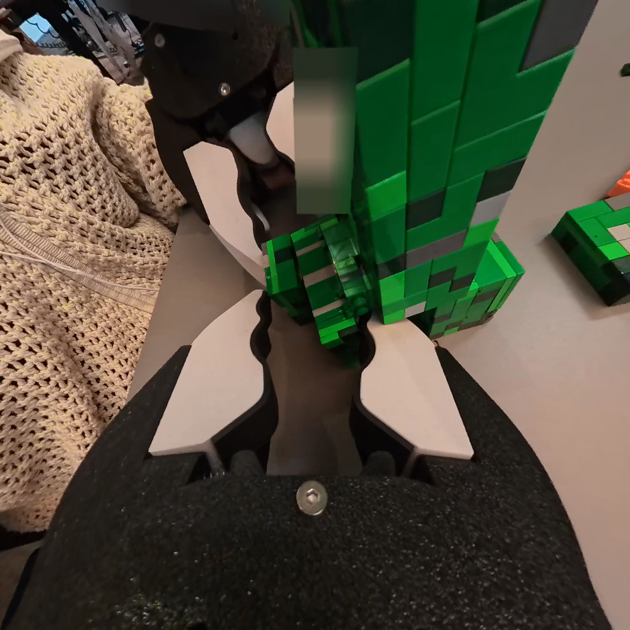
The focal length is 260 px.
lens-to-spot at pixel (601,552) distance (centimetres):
10
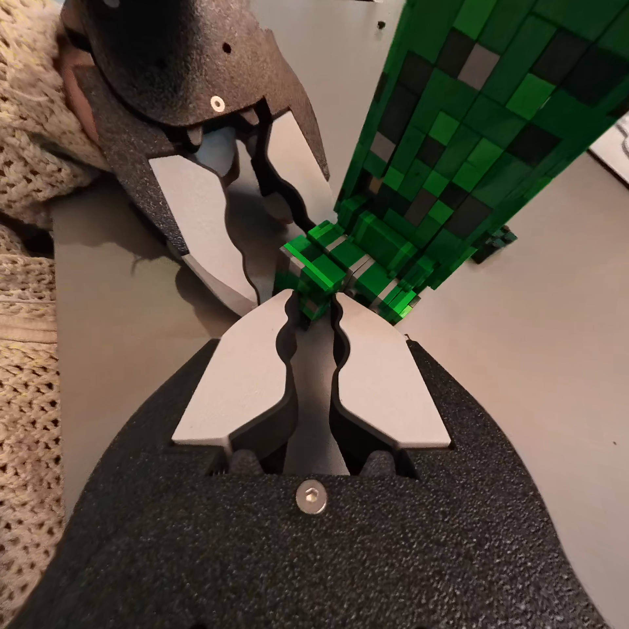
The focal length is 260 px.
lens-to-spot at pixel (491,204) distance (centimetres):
9
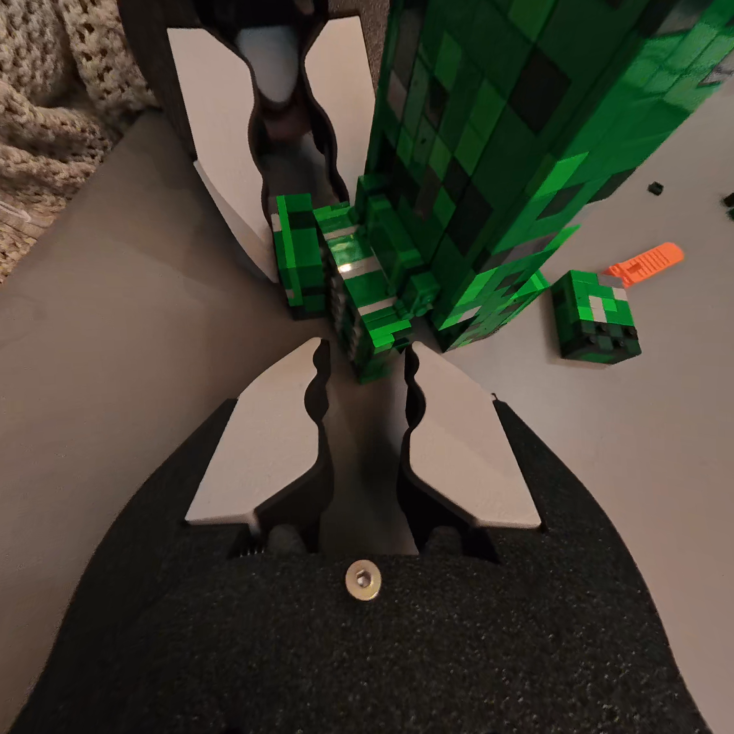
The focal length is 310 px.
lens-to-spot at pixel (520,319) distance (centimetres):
18
